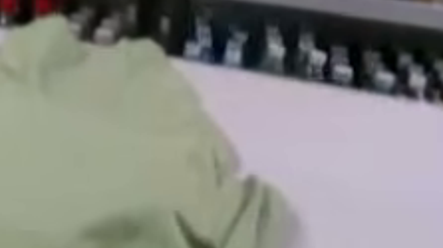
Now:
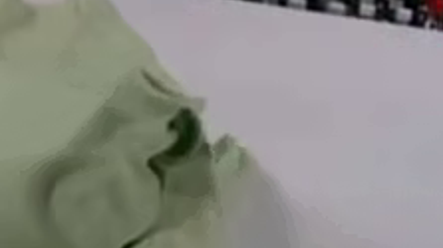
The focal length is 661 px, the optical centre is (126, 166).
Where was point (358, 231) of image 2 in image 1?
out of view
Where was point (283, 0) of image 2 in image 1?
[327, 70]
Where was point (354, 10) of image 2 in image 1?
[403, 82]
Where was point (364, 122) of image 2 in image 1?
out of view
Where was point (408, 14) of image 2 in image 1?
out of view
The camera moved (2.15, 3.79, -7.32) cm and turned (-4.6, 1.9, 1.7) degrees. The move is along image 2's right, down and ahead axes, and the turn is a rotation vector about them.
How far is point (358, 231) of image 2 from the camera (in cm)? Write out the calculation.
In image 1: out of view, so can't triangulate
Estimated depth ≈ 36.5 cm
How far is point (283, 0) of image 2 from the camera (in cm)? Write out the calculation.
In image 1: (327, 70)
Lens distortion: small
Without the rotation = (327, 70) rotated by (4.6, -1.9, -1.7) degrees = (302, 11)
Disparity in x = 302 - 283 = 19 px
Pixels from centre = 302 - 126 = 176 px
Depth = (focal length × move right - pixels from centre × move ahead) / disparity = (661 × 2.15 - 176 × (-7.32)) / 19 = (1421.15 - (-1288.32)) / 19 = 2709.47 / 19 = 142.6 cm
